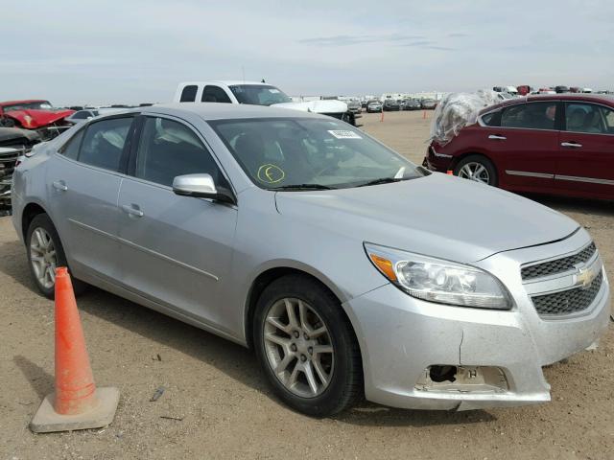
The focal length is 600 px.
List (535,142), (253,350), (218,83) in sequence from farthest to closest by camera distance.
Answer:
(218,83) → (535,142) → (253,350)

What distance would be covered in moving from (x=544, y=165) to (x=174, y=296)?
6.18 metres

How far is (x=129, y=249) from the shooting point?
405 cm

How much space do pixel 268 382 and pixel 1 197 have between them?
735 cm

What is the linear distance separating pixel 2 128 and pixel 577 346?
35.1 ft

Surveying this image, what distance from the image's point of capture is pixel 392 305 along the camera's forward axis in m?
2.74

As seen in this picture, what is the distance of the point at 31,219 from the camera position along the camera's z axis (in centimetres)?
520

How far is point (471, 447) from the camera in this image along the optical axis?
115 inches

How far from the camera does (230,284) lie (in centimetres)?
341

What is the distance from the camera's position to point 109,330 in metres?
4.46

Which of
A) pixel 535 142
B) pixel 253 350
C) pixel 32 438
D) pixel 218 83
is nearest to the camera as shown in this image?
pixel 32 438

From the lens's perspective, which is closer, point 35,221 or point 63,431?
point 63,431

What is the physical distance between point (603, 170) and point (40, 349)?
6.89m

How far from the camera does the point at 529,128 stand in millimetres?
8500

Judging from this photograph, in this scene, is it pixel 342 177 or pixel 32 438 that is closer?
pixel 32 438

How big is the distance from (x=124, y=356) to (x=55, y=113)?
49.4ft

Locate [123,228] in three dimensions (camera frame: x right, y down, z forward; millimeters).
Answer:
(-1242, -10, 4078)

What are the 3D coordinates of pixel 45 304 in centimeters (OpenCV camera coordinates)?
(-218, 62, 502)

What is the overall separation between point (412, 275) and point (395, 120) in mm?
39981

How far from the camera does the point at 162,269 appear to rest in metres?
3.83

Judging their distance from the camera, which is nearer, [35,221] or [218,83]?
[35,221]

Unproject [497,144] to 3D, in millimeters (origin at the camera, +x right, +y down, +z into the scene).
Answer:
(2753, -1241, 8719)

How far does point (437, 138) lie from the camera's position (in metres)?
9.47
